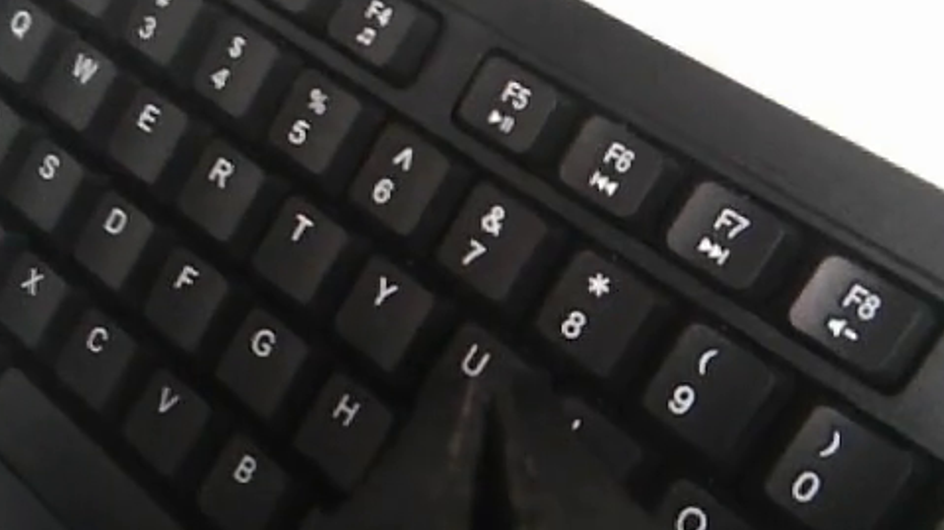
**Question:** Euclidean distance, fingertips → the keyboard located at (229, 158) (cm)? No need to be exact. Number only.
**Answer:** 8

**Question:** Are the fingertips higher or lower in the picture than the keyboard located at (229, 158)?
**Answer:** lower

